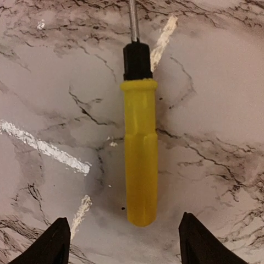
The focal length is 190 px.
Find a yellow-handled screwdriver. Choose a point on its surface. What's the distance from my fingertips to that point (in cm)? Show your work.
Where the fingertips would meet: pixel (124, 225), depth ~ 9.4 cm
Yellow-handled screwdriver: pixel (139, 159), depth ~ 9.0 cm
Ahead = object depth - fingertip depth = 9.0 - 9.4 = -0.4 cm
Right of the fingertips ~ 0.7 cm
Down from the fingertips ~ -3.7 cm
Straight-line distance = sqrt(ahead**2 + right**2 + down**2) = sqrt((-0.4)**2 + 0.7**2 + (-3.7)**2) = 3.8 cm
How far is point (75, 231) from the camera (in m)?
0.12
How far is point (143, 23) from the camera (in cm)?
9.5
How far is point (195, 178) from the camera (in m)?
0.11
